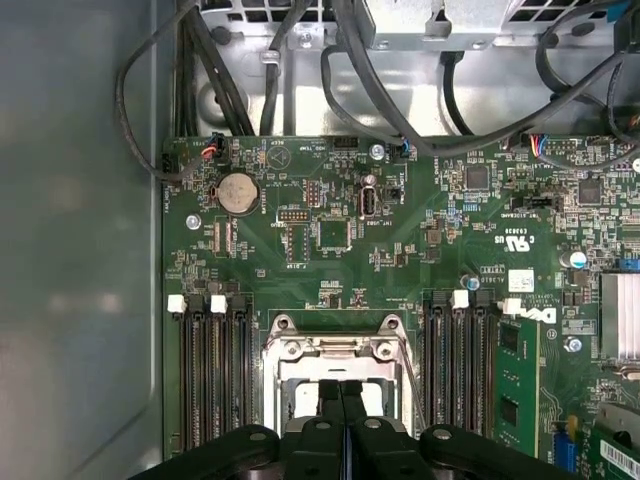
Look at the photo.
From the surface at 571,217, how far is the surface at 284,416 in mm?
I'd say 179 mm.

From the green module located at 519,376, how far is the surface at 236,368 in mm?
I'd say 135 mm.

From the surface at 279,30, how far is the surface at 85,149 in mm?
I'd say 120 mm.

